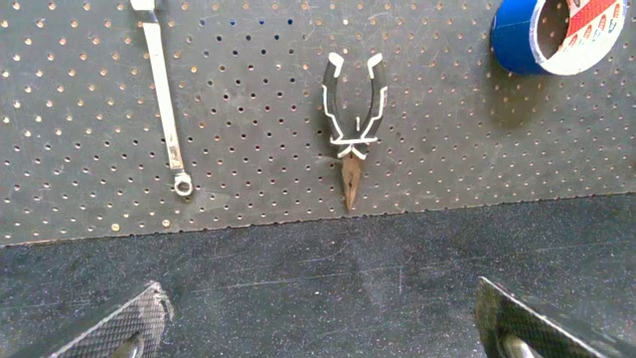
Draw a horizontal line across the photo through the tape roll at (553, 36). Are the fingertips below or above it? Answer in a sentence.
In the photo, the fingertips are below the tape roll at (553, 36).
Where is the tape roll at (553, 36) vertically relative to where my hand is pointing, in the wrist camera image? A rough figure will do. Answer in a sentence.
Viewed through the wrist-mounted camera, the tape roll at (553, 36) is displaced vertically from the gripper's boresight by 6 cm up.
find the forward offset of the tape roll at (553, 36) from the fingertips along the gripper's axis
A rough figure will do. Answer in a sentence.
In the gripper's forward direction, the gap from the tips to the tape roll at (553, 36) measures 31 cm.
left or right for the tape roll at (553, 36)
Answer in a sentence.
With respect to the fingers, the tape roll at (553, 36) is located on the right.
